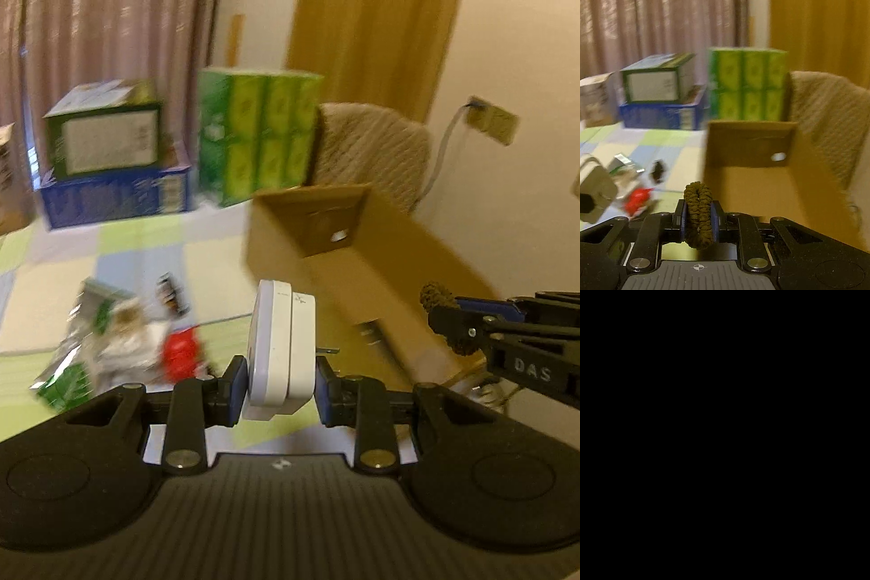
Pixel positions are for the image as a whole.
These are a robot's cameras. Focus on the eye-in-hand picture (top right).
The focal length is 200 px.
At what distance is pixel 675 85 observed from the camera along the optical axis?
0.580 m

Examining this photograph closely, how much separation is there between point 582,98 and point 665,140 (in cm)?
37.9

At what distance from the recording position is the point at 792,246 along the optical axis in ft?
0.206

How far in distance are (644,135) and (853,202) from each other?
97.2cm

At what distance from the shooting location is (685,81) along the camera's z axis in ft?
2.075

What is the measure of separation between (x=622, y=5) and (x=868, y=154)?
193.1 centimetres

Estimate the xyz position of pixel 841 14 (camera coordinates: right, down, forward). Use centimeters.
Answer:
(47.7, -51.2, 56.9)

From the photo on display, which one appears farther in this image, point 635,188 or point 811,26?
point 811,26

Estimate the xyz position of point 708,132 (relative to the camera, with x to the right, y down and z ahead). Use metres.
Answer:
(-0.035, -0.026, 0.424)

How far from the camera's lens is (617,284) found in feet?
0.128

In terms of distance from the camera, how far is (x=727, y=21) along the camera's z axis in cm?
128.0

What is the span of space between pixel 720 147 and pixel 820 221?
0.910 feet

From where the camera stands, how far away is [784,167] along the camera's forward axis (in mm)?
517

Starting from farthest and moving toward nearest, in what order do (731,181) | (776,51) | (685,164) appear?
1. (776,51)
2. (685,164)
3. (731,181)

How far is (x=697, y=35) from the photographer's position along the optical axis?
1.389 meters

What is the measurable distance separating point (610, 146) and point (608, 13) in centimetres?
143.2

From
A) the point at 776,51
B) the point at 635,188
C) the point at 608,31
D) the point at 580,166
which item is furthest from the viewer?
the point at 608,31

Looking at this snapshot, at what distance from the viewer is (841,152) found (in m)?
0.806

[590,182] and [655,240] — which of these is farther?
[590,182]

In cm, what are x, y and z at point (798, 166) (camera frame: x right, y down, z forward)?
(17.2, 4.7, 44.6)

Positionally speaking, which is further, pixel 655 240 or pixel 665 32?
pixel 665 32

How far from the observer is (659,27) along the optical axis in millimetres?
1348

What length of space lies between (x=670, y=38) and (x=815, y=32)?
1160 mm
